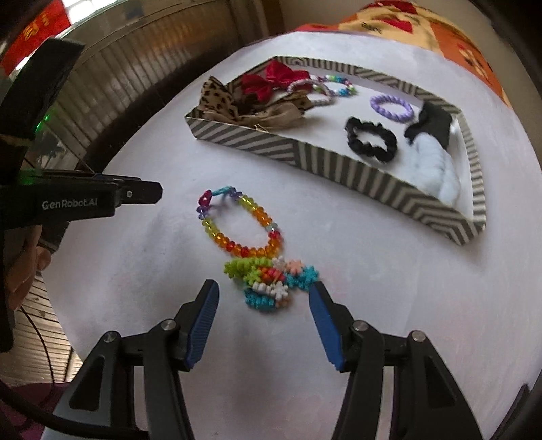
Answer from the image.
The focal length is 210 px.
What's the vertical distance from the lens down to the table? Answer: 5.9 inches
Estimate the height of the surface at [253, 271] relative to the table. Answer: 0.6 inches
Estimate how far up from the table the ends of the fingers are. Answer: 0.7 inches
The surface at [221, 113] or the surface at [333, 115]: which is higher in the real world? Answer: The surface at [221, 113]
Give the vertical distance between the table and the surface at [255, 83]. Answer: 0.8 inches
